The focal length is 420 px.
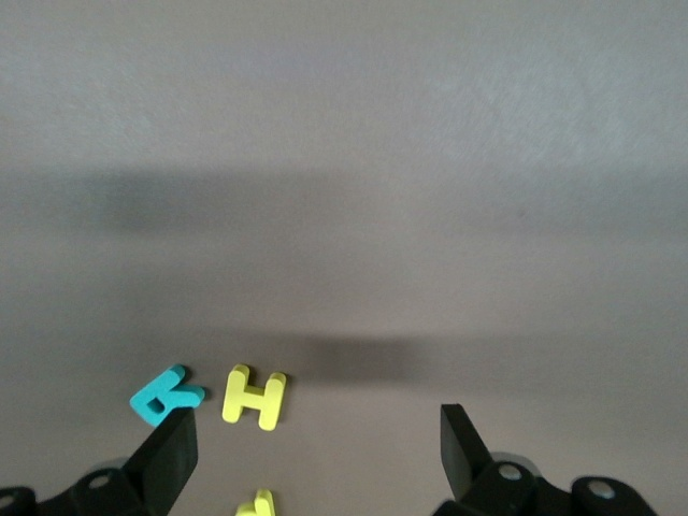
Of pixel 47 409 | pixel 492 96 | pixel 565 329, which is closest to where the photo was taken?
pixel 492 96

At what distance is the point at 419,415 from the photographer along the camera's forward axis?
22.9 centimetres

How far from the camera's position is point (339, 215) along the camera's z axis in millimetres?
204

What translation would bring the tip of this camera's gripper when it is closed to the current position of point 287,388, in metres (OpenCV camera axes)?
(-0.021, 0.011, 0.064)

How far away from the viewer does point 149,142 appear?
19.9 cm

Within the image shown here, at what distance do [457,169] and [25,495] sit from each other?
190 mm

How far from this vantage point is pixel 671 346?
0.216 m

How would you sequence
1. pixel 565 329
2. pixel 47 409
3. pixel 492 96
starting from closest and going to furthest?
pixel 492 96, pixel 565 329, pixel 47 409

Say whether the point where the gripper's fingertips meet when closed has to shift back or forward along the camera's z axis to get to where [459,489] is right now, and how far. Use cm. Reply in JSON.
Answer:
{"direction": "back", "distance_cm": 4.1}

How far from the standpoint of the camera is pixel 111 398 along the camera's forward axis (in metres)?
0.233

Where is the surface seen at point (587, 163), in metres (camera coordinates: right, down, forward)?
(0.114, -0.045, 0.195)

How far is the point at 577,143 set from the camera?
0.193 metres

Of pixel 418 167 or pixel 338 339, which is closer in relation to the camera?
pixel 418 167

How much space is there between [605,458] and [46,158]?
13.26 inches

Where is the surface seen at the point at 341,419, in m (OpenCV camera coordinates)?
(-0.003, 0.089, 0.231)

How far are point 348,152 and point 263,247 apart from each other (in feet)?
0.207

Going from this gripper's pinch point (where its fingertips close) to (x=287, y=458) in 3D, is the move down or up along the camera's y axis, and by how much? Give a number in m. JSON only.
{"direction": "down", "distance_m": 0.055}

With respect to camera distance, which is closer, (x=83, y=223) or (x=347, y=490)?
(x=83, y=223)

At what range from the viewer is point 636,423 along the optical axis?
227mm

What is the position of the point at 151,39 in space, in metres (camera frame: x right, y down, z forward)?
(-0.089, -0.101, 0.188)

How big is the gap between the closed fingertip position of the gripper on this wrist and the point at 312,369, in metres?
0.061

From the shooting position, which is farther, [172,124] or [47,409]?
[47,409]

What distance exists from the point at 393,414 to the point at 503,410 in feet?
0.197

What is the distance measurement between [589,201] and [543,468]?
5.96 inches

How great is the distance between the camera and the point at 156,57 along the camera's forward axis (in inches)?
7.47

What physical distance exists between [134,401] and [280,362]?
82 millimetres

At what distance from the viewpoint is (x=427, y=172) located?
0.651ft
